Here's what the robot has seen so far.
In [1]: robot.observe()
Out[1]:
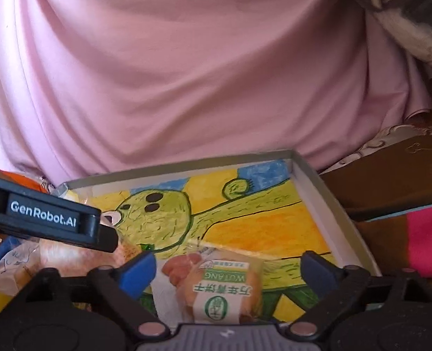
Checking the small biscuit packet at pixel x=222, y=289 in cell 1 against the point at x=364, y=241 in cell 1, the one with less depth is the small biscuit packet at pixel x=222, y=289 in cell 1.
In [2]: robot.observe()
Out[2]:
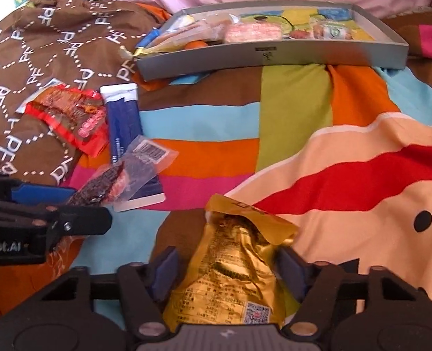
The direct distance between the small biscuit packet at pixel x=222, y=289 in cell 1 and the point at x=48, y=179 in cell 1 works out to 362 mm.
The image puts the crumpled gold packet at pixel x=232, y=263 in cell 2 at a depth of 123 mm.
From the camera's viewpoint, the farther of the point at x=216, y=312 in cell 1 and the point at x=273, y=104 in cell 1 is the point at x=273, y=104 in cell 1.
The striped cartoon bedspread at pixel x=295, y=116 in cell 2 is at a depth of 235 mm.
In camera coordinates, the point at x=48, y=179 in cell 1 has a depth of 358 mm.
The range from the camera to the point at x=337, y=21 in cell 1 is 338 mm.
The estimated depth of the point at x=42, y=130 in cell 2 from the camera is 256 mm.
